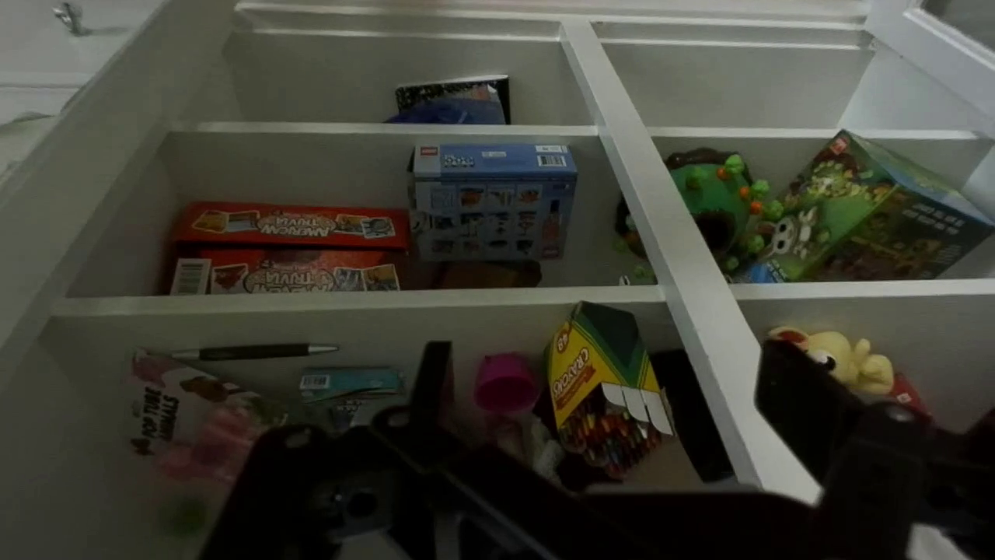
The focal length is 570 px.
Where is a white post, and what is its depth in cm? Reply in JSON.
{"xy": [664, 217], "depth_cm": 53.3}
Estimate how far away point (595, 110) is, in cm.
68.3
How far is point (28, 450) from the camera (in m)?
0.450
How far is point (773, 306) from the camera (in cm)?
51.0
